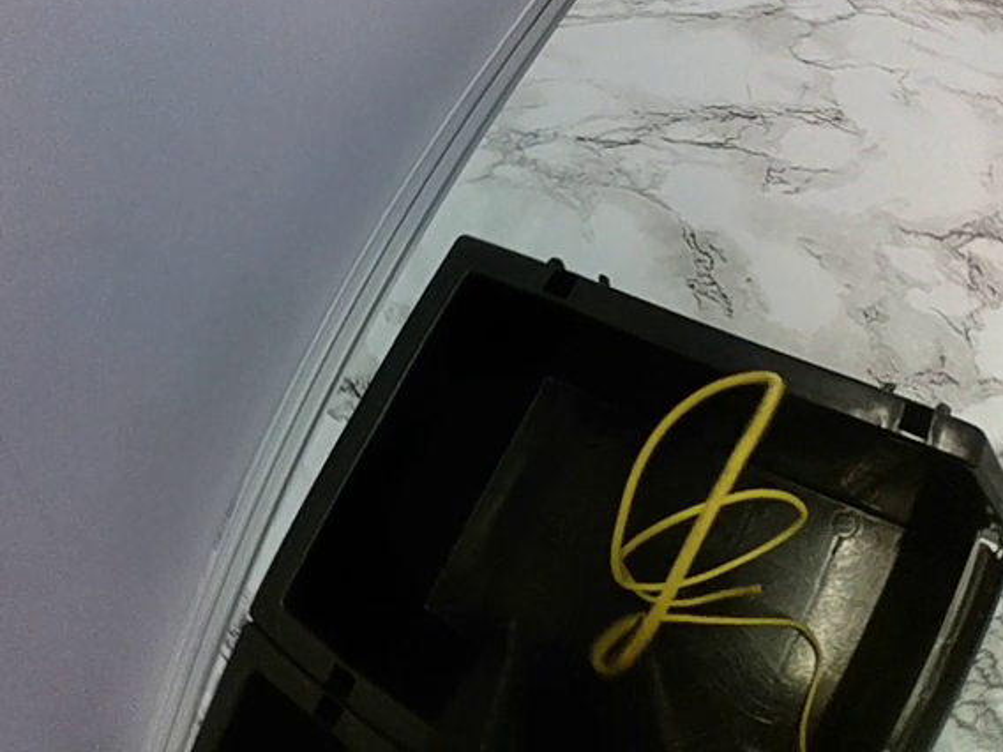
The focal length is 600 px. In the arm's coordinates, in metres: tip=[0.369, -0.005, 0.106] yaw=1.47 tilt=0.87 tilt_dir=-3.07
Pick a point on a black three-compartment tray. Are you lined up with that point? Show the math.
Black three-compartment tray: pixel (437, 592)
Spot straight below the gripper: (644, 620)
Offset right in the picture ≈ -0.073 m
Offset up in the picture ≈ 0.009 m
Picture right, in the arm's axes = (cos(yaw), sin(yaw)) = (cos(1.47), sin(1.47)) = (0.101, 0.995)
Picture up, in the arm's axes = (-sin(yaw), cos(yaw)) = (-0.995, 0.101)
Move = offset right · picture right + offset up · picture up = -0.073 · (0.101, 0.995) + 0.009 · (-0.995, 0.101) = (-0.016, -0.072) m
Target = tip + move = (0.369, -0.005) + (-0.016, -0.072) = (0.353, -0.077) m
Distance to move = √((-0.016)² + (-0.072)²) = 0.074 m
Lined up (within 0.02 m)? 0.074 ≥ 0.02, so no
